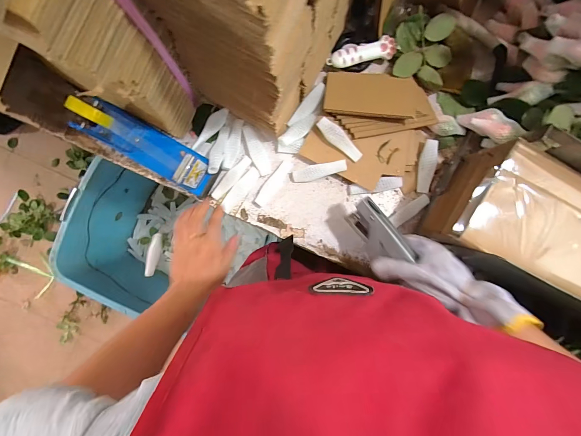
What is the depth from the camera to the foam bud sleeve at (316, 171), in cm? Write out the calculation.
Edge pixels: (291, 177), (346, 166)
True span across the view ≈ 9.2 cm
Apparent span = √((346 - 291)² + (177 - 166)²) = 56 px
Focal length ≈ 290 px
Depth = focal length × true span / apparent span = 290 × 9.2 / 56 = 47.6 cm
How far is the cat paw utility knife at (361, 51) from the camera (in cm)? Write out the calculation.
Edge pixels: (326, 62), (396, 45)
True span across the view ≈ 11.6 cm
Apparent span = √((396 - 326)² + (62 - 45)²) = 72 px
Depth = focal length × true span / apparent span = 290 × 11.6 / 72 = 46.7 cm
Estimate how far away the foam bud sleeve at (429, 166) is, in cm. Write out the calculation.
Edge pixels: (433, 139), (421, 193)
True span across the view ≈ 9.2 cm
Apparent span = √((433 - 421)² + (193 - 139)²) = 55 px
Depth = focal length × true span / apparent span = 290 × 9.2 / 55 = 48.5 cm
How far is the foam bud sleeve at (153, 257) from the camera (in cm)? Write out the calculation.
Edge pixels: (159, 233), (147, 277)
True span across the view ≈ 8.8 cm
Apparent span = √((159 - 147)² + (277 - 233)²) = 46 px
Depth = focal length × true span / apparent span = 290 × 8.8 / 46 = 55.5 cm
